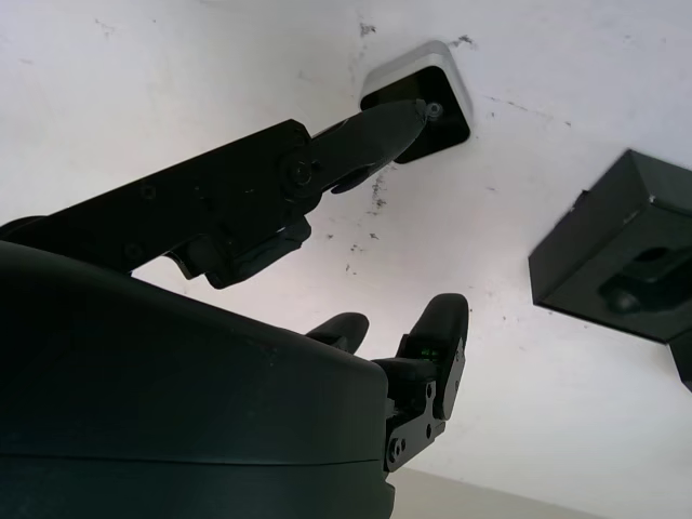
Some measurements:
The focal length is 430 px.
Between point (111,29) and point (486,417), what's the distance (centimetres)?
I'd say 46.7 centimetres.
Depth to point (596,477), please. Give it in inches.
About 21.5 inches from the camera.
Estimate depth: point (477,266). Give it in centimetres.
About 28.0 centimetres.
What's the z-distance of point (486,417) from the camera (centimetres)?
Around 46.6 centimetres.
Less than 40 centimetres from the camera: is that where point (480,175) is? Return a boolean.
True
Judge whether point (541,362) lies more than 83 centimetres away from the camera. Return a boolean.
False
